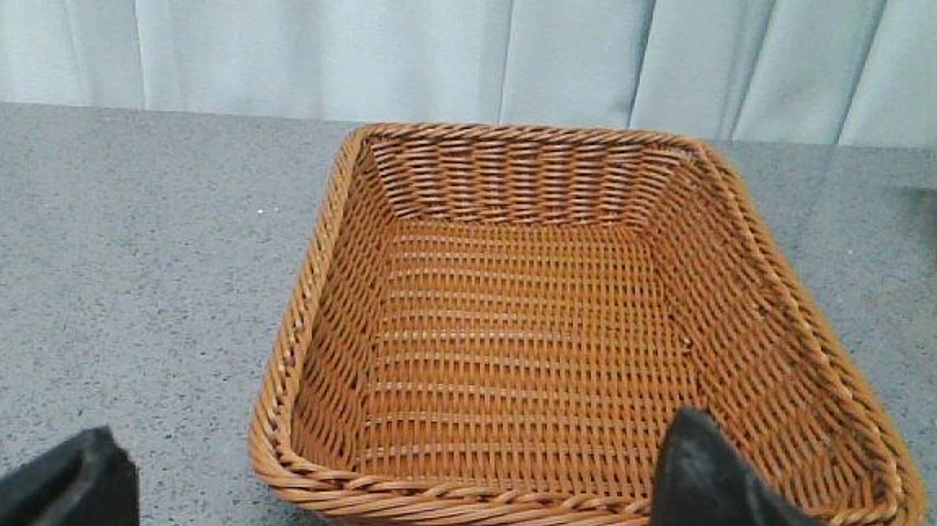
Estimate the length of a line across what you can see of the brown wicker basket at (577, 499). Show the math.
Actual size ≈ 24.1 cm
Edges: (278, 335), (846, 355)
Size in the image = √((846 − 278)² + (355 − 335)²) = 568 px
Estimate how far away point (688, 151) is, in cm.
52.0
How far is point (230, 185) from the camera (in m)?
0.60
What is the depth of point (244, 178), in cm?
61.1
